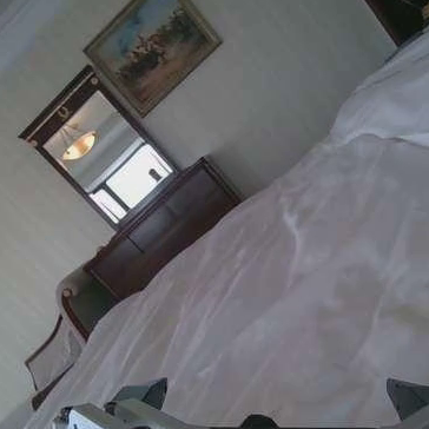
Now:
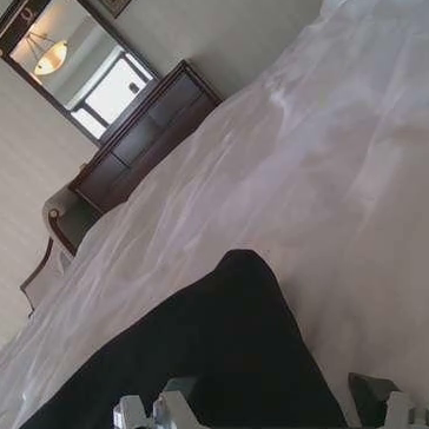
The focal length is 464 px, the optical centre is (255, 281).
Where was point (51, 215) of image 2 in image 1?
[64, 294]
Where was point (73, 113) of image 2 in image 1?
[94, 196]
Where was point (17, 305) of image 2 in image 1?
[18, 380]
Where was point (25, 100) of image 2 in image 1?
[52, 185]
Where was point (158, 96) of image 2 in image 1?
[176, 187]
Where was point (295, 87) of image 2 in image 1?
[307, 219]
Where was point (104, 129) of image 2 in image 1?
[122, 212]
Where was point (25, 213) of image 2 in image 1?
[39, 290]
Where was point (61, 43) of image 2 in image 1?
[90, 133]
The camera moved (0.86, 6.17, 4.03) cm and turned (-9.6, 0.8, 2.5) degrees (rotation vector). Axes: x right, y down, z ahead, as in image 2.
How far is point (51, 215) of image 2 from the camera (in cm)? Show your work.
Same point in image 1: (64, 294)
Lens distortion: small
Corrected for the turn = (64, 294) rotated by (9.6, -0.8, -2.5) degrees = (54, 224)
Disparity in y = 224 − 215 = 9 px, too small to triangulate
Estimated depth ≈ 296.1 cm
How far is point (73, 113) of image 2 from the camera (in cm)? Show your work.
Same point in image 1: (94, 196)
Lens distortion: small
Corrected for the turn = (94, 196) rotated by (9.6, -0.8, -2.5) degrees = (74, 119)
Disparity in y = 119 − 113 = 6 px, too small to triangulate
Estimated depth ≈ 335.2 cm
